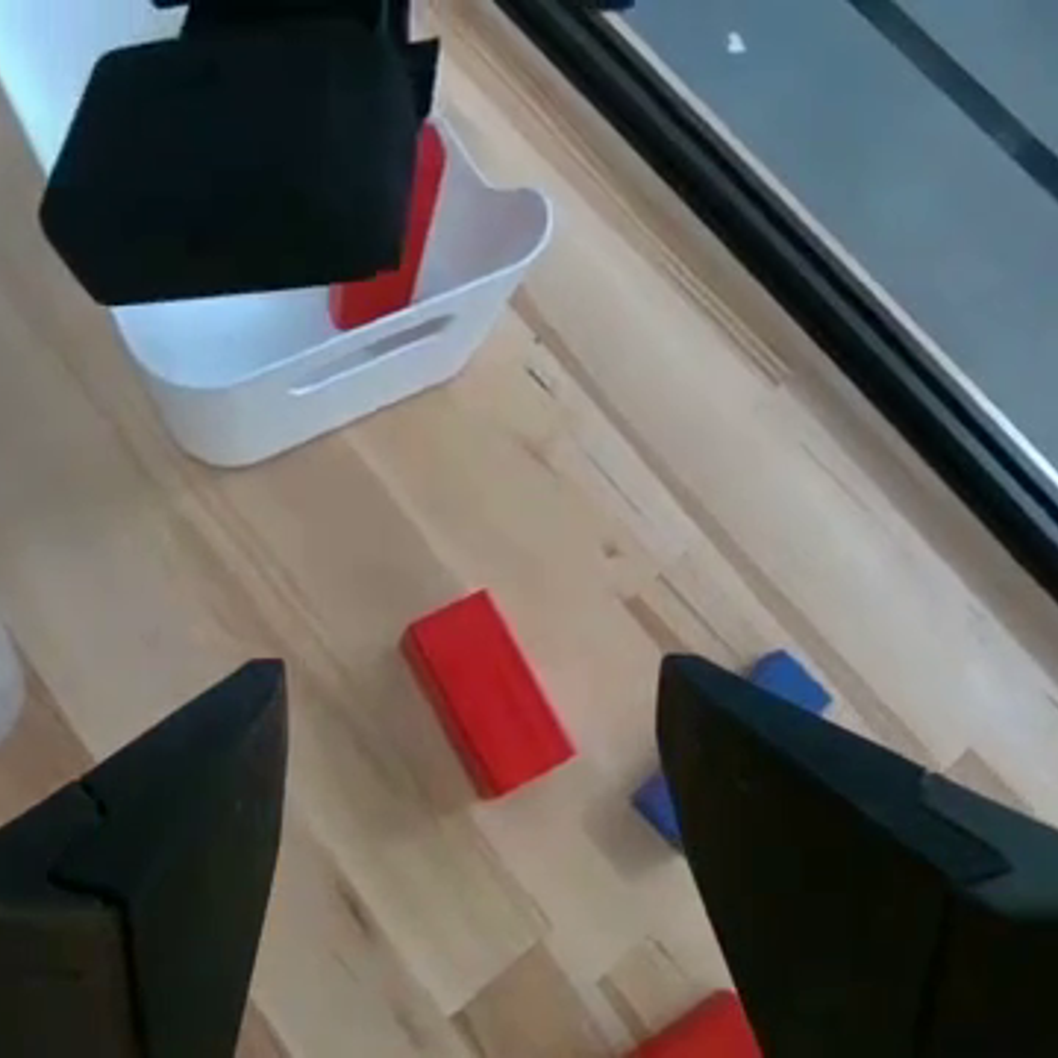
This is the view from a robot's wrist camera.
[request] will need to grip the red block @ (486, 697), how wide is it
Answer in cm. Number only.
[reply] 3.4
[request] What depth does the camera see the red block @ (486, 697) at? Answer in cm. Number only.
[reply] 30.0
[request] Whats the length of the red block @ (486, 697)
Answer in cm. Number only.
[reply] 6.0
